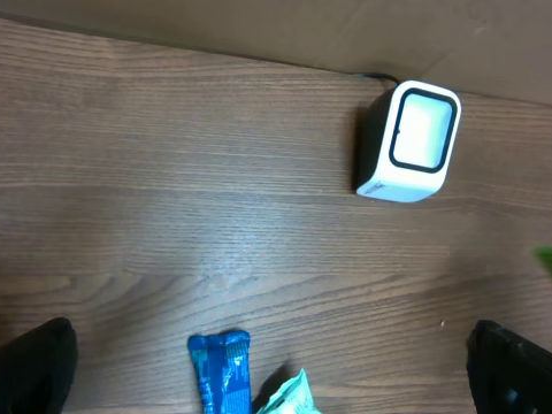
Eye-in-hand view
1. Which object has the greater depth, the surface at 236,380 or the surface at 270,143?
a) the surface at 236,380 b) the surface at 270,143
b
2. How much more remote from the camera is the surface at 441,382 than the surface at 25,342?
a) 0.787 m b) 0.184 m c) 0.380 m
c
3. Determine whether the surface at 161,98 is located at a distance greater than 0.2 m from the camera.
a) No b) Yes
b
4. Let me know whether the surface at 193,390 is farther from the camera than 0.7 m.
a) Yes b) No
b
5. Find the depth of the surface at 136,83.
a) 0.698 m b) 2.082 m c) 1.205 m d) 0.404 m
d
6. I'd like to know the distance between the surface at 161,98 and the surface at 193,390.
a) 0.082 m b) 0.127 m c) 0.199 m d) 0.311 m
d
